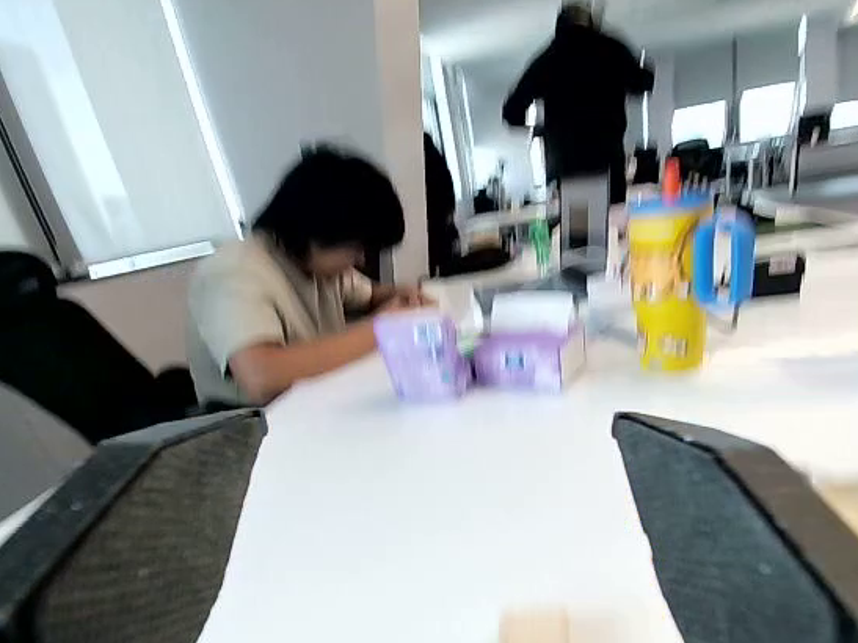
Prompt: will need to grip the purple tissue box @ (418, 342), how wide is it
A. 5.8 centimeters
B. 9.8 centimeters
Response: B. 9.8 centimeters

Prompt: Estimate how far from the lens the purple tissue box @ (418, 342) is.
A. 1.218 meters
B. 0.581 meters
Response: B. 0.581 meters

